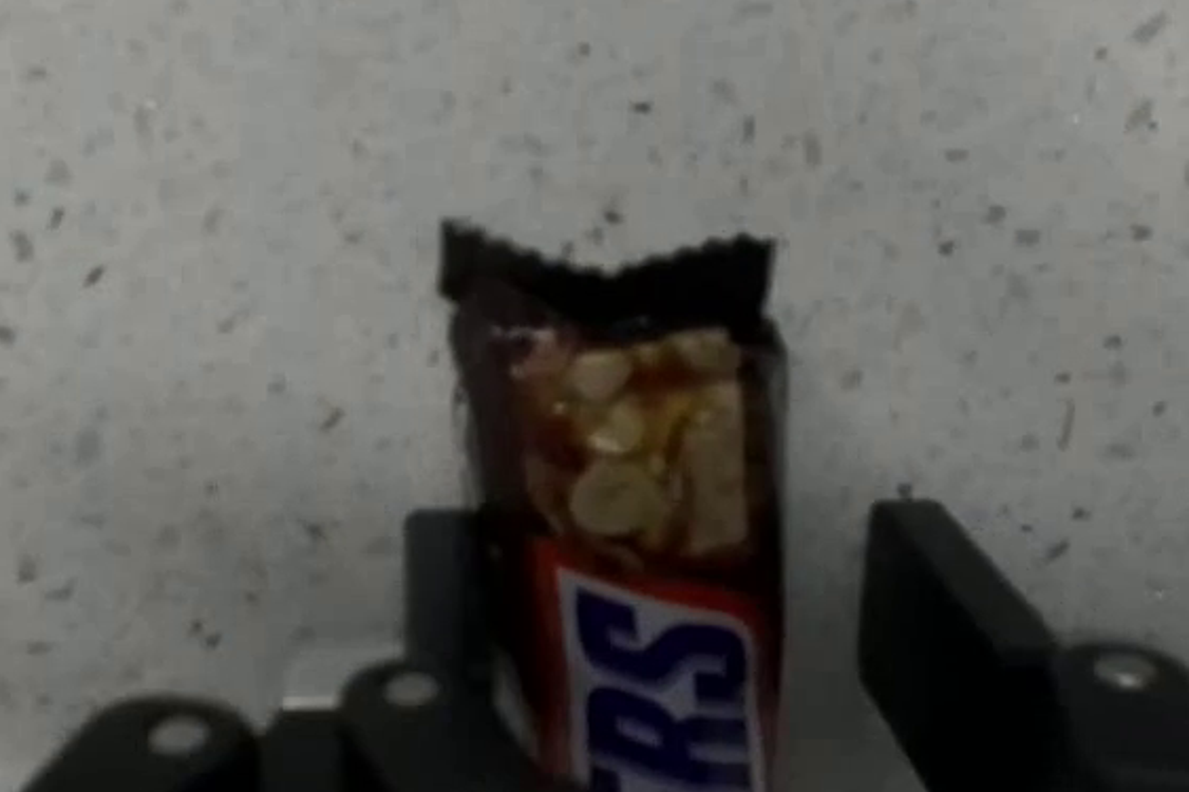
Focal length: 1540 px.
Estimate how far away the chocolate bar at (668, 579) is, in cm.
15.6
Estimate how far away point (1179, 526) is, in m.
0.173
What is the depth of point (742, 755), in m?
0.153
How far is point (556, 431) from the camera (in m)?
0.152
